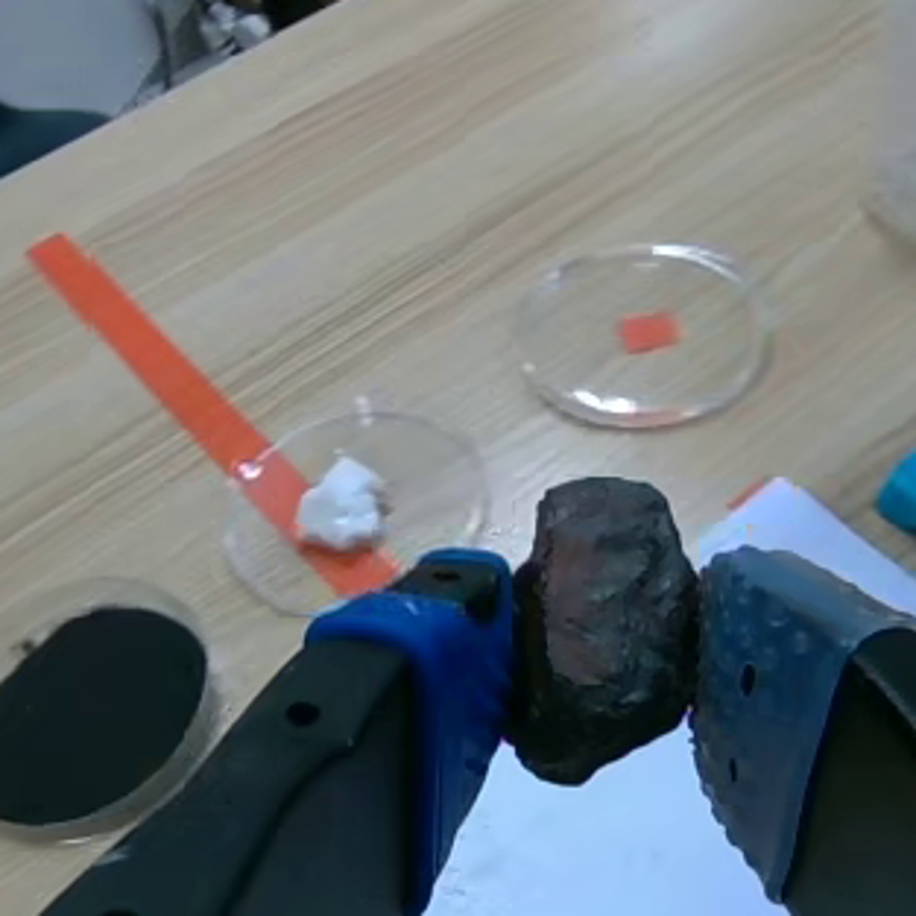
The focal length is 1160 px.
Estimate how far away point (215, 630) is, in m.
0.376
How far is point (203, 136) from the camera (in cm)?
54.7
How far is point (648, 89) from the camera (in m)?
0.520
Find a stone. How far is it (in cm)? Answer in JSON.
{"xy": [604, 583], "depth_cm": 11.9}
